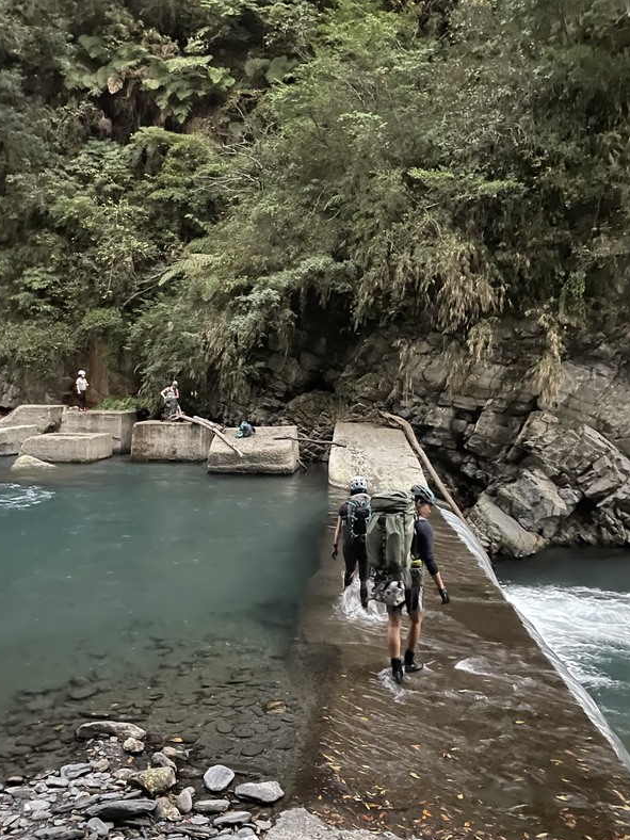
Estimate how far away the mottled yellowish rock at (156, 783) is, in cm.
358.8
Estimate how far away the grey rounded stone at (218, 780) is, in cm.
366.2
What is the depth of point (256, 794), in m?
3.490
